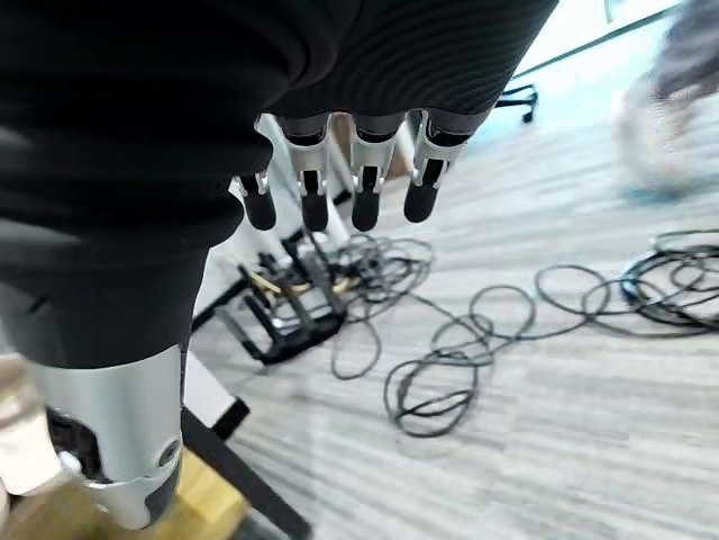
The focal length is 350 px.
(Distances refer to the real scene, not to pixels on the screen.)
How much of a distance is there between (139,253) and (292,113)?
4.9cm

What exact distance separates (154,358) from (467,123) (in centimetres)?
9.1

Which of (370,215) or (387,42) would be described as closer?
(387,42)

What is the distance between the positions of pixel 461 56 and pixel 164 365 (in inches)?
3.12

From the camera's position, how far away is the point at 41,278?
0.158 ft

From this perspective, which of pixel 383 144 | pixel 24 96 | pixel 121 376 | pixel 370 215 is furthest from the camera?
pixel 370 215

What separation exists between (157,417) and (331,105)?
0.073m

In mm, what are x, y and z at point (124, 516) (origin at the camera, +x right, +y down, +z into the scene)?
(-46, 48, 74)

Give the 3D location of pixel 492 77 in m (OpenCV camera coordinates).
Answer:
(0.031, -0.044, 0.074)

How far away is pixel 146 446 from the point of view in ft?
0.223

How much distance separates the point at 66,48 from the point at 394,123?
90 millimetres

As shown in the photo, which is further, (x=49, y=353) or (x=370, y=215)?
(x=370, y=215)

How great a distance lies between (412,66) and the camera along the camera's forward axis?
0.224ft

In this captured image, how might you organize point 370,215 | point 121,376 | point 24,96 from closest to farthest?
point 24,96, point 121,376, point 370,215

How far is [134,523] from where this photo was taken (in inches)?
2.99

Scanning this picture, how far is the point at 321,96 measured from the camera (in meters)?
0.076

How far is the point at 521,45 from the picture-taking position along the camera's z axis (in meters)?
0.067

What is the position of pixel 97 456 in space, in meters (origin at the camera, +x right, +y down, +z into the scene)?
(-0.044, 0.031, 0.064)

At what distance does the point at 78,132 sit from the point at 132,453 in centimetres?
5.6

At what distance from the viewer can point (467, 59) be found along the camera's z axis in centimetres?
6.8

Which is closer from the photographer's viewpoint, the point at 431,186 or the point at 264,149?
the point at 264,149

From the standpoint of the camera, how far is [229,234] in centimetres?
6.1

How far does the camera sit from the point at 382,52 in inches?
2.50
